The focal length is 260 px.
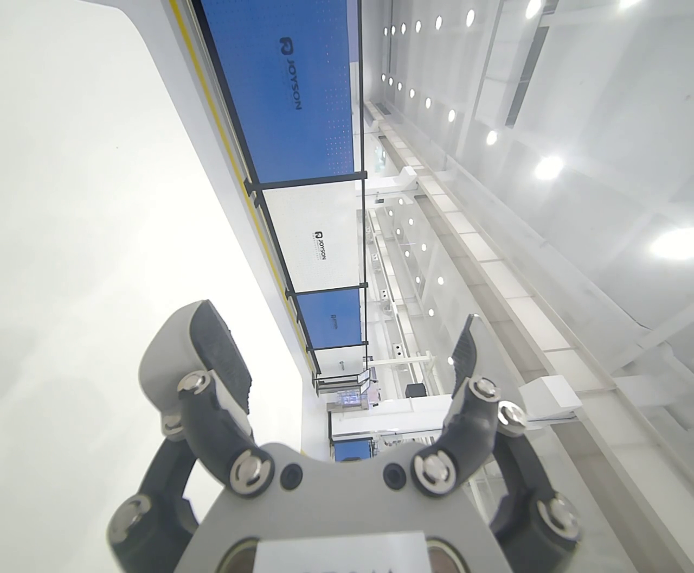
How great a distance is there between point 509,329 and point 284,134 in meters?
4.033

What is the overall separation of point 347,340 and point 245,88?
2841mm

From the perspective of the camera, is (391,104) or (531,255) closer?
(531,255)

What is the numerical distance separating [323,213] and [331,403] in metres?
3.023

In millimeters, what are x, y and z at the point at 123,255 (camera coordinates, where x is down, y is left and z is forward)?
(-49, 220, 243)

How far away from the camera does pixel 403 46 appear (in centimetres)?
653.4

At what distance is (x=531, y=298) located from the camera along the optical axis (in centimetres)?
375.3

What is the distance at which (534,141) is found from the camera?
3468 mm

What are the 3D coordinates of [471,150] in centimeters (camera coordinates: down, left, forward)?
(-302.1, -254.5, 479.2)

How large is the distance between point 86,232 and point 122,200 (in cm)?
5.9

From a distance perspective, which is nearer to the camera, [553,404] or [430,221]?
[553,404]

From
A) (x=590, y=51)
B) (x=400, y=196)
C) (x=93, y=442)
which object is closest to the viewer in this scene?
(x=93, y=442)

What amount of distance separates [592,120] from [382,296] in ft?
15.033

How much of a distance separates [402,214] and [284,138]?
5389 millimetres

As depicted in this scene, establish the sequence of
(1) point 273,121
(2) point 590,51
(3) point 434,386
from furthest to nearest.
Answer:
(3) point 434,386 > (2) point 590,51 > (1) point 273,121

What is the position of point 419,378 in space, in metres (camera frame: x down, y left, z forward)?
(1.632, -1.689, 5.384)

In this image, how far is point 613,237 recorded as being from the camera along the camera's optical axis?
2.671 meters

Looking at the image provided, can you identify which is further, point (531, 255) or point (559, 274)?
point (531, 255)

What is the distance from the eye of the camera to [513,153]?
3905 mm

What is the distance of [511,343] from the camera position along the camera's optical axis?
3.836m

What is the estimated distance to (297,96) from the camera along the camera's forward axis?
5.933ft

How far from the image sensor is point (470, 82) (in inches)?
179.24

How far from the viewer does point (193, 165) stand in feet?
1.257
